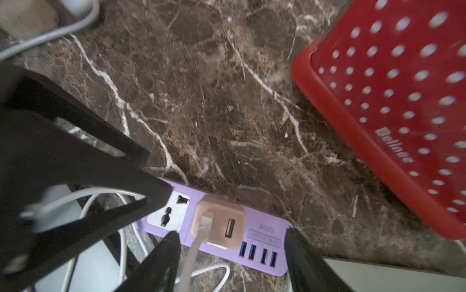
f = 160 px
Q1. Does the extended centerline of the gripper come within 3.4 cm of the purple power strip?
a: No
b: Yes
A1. a

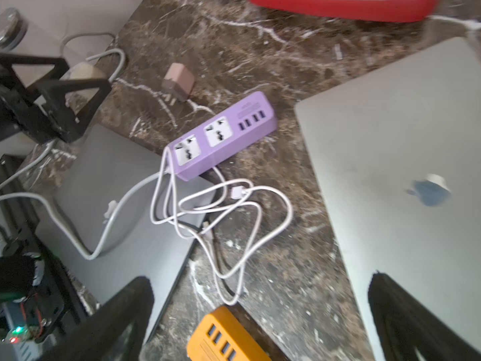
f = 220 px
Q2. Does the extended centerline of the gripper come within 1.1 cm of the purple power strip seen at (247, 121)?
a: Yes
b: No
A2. b

